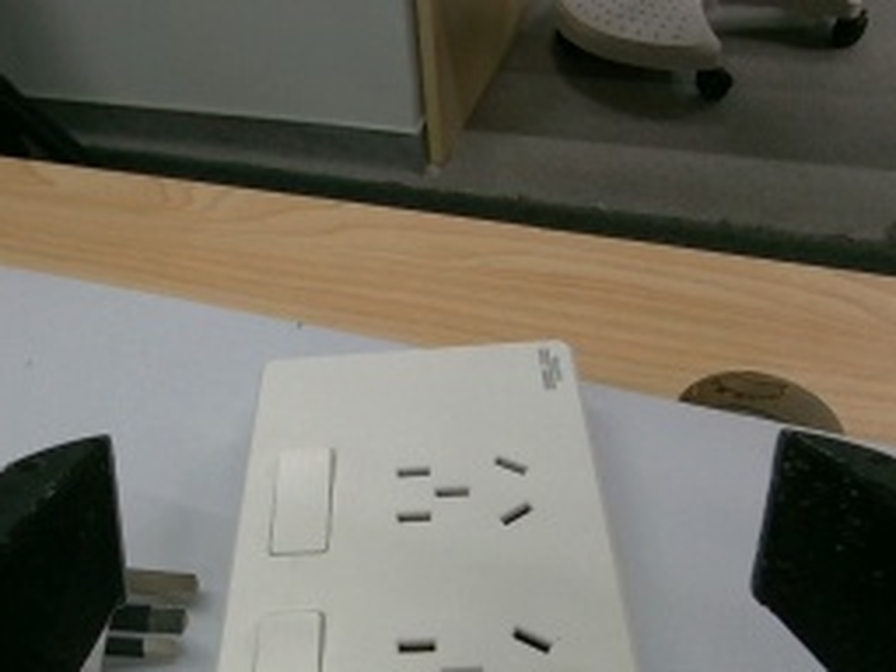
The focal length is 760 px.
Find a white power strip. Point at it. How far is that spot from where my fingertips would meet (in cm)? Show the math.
Where the fingertips would meet: at (433, 464), depth ≈ 11.2 cm
White power strip: at (428, 631), depth ≈ 15.8 cm
Ahead = object depth - fingertip depth = 15.8 - 11.2 = 4.6 cm
Right of the fingertips ≈ 0.3 cm
Down from the fingertips ≈ 3.8 cm
Straight-line distance = √(ahead² + right² + down²) = √(4.6² + 0.3² + 3.8²) = 6.0 cm
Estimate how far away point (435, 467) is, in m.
0.185
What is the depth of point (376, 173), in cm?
146.6
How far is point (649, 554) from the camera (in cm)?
19.0
